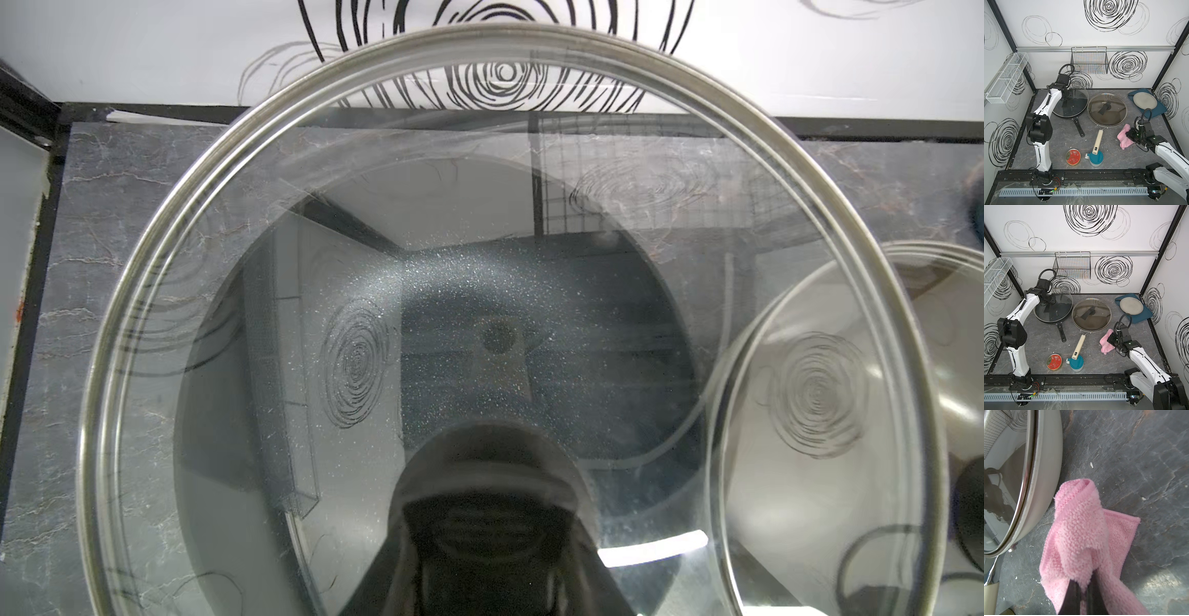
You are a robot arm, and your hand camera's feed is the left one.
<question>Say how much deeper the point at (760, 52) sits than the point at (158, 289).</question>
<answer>about 16.9cm</answer>
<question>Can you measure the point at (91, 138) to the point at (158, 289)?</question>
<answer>about 29.4cm</answer>
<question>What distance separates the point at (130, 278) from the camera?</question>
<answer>about 12.6cm</answer>
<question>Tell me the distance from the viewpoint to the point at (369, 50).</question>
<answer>about 12.2cm</answer>
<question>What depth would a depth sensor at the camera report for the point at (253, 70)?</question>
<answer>about 30.6cm</answer>
